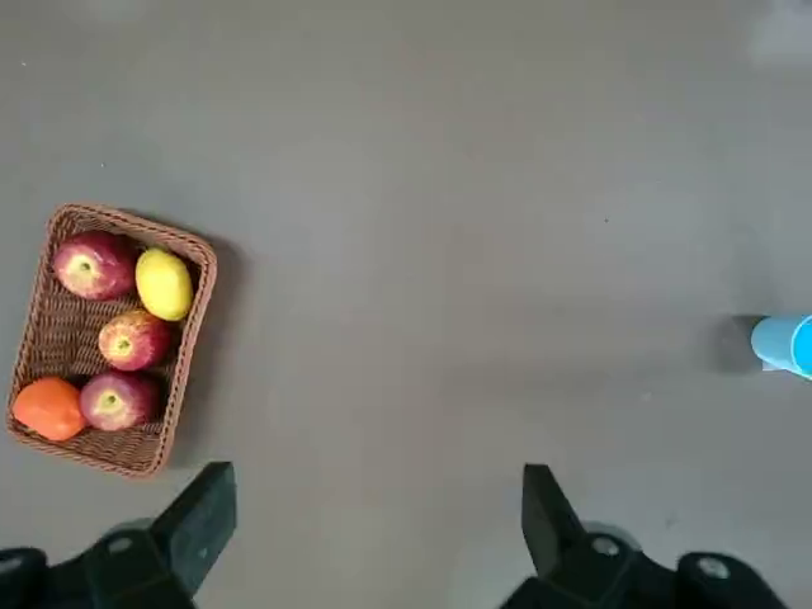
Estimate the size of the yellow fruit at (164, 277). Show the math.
True size ≈ 7.8 cm
Edges: (164, 251), (164, 319)
Apparent size = 319 − 251 = 68 px
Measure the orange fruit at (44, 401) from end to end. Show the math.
True size ≈ 7.8 cm
Edges: (23, 389), (83, 426)
Apparent size = √((83 − 23)² + (426 − 389)²) = 70 px
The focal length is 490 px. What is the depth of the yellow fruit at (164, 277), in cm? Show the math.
Depth = focal length × true size / apparent size = 490 × 7.8 / 68 = 56.2 cm
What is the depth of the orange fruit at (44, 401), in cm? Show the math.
Depth = focal length × true size / apparent size = 490 × 7.8 / 70 = 54.6 cm
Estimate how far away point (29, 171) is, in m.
0.606
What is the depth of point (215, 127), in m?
0.599
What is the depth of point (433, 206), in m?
0.605
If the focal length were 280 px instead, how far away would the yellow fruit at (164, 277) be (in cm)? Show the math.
Depth = focal length × true size / apparent size = 280 × 7.8 / 68 = 32.1 cm
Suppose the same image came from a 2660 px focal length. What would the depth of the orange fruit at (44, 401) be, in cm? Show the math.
Depth = focal length × true size / apparent size = 2660 × 7.8 / 70 = 296.4 cm
